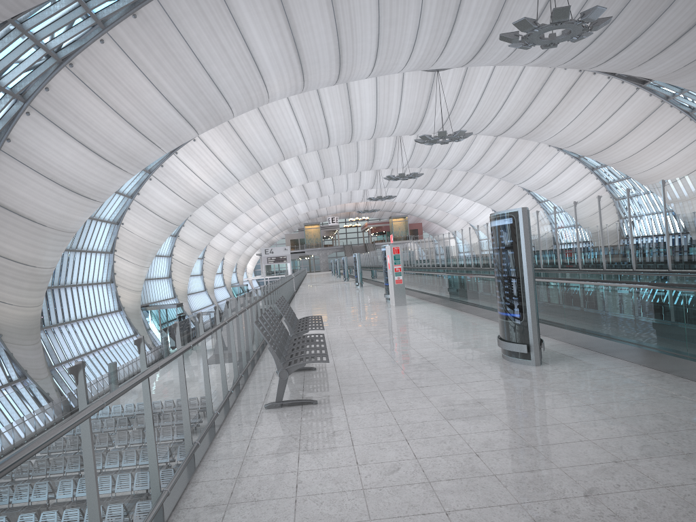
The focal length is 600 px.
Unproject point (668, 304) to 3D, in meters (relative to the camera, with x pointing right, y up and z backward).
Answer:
(3.31, -0.45, -6.23)

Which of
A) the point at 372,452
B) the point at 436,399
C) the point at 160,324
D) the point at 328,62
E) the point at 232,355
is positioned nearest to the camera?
the point at 372,452

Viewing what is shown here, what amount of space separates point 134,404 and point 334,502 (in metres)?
1.30

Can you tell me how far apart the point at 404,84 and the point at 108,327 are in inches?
1073

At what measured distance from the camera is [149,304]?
55062 mm

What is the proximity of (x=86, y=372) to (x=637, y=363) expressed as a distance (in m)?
5.97

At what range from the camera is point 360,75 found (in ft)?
108

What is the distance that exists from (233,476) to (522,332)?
4.25m

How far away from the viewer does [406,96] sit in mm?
44356

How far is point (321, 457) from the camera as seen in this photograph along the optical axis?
4.41m

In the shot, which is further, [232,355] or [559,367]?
[232,355]

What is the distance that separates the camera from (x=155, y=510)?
3352 mm

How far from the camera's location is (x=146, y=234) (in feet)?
152

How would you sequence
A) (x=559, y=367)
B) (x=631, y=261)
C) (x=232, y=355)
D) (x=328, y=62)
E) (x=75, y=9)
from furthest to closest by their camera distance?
(x=328, y=62) > (x=75, y=9) > (x=631, y=261) > (x=232, y=355) > (x=559, y=367)

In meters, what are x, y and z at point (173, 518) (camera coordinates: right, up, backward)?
(-1.02, -1.51, -3.53)

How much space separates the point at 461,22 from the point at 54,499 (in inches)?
1167

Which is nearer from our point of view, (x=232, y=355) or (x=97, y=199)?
(x=232, y=355)

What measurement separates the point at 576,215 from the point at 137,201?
38.0 metres

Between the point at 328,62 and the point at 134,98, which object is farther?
the point at 328,62

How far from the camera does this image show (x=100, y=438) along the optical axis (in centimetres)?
289

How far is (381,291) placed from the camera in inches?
1044

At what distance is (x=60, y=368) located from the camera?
109 feet

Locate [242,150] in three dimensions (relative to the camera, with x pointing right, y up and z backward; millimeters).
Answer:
(-7925, 8281, -45194)
